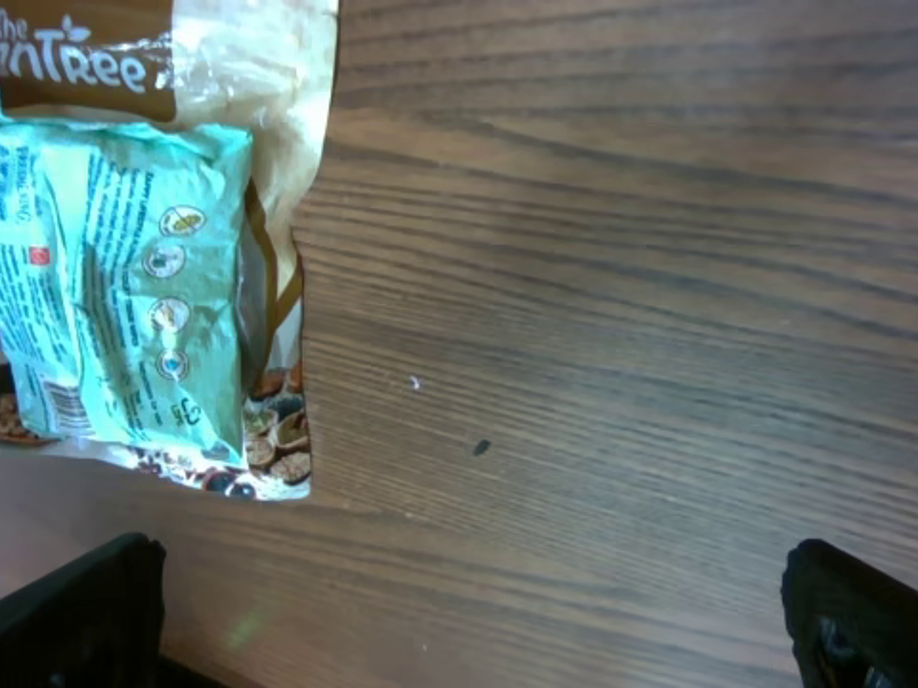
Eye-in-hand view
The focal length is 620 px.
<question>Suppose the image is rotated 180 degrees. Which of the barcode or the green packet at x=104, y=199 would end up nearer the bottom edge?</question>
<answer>the green packet</answer>
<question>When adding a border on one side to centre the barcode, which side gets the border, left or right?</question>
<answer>left</answer>
